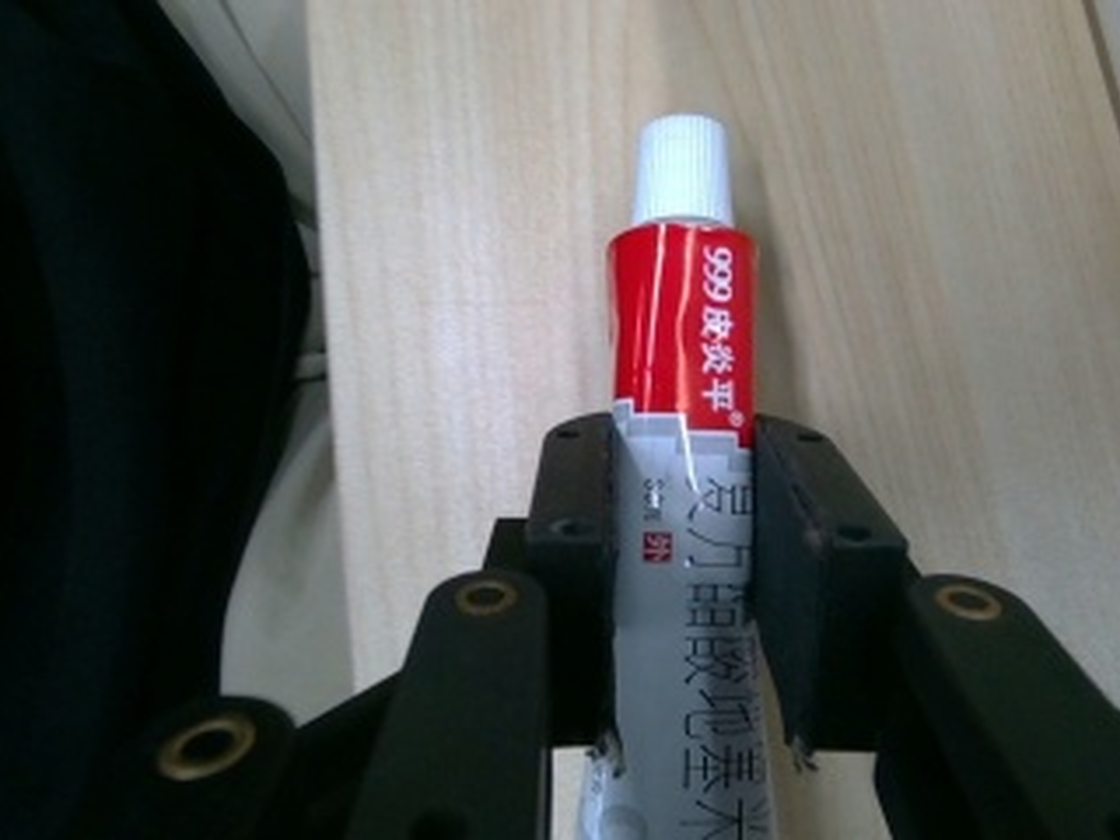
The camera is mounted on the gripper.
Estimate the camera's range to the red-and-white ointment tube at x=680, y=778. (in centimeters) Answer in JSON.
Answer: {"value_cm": 8.0}
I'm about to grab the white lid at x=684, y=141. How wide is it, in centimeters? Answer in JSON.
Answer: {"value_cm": 1.1}
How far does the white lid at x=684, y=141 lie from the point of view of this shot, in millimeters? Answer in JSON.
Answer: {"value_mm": 91}
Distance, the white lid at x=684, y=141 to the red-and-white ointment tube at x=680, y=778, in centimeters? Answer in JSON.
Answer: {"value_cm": 7.2}
